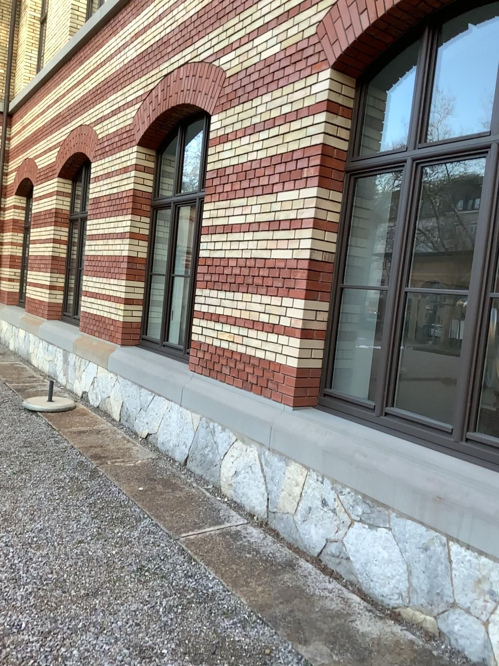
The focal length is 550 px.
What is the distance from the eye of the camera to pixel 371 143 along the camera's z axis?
13.7 ft

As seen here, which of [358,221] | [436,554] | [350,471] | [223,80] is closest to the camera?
[436,554]

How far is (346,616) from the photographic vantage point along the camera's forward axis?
282 cm

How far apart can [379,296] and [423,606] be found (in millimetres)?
2126

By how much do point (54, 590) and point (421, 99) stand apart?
348 cm

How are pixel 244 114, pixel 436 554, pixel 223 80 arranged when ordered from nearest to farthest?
pixel 436 554 < pixel 244 114 < pixel 223 80

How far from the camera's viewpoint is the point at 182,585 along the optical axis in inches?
118

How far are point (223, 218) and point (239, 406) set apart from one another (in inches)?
63.9

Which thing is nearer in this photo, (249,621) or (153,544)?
(249,621)

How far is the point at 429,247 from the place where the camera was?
3.39 m

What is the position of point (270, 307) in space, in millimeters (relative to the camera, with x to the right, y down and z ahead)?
(163, -140, 4137)

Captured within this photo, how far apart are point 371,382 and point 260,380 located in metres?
0.90

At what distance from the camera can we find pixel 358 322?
4215mm

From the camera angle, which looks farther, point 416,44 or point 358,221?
point 358,221

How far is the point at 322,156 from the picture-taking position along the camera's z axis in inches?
151

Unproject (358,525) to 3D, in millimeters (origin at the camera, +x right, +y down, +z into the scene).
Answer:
(636, 1154, 3186)

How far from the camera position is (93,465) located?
477 centimetres

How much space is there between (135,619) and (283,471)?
4.67ft

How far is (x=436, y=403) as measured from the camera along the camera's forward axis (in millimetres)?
3170

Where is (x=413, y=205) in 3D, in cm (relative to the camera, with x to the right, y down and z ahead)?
(103, -75, 344)

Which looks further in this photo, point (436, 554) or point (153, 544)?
point (153, 544)

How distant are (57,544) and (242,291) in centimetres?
224

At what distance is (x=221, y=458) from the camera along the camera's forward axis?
4.44 meters
